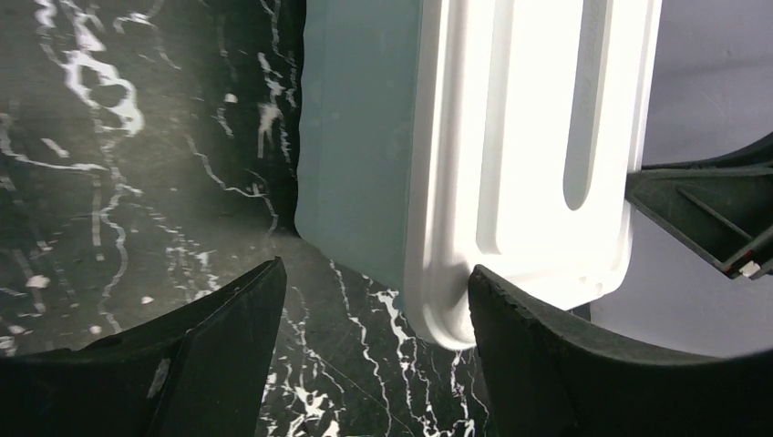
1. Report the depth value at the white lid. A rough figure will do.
It's 7 inches away.
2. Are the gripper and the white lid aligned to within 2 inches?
No.
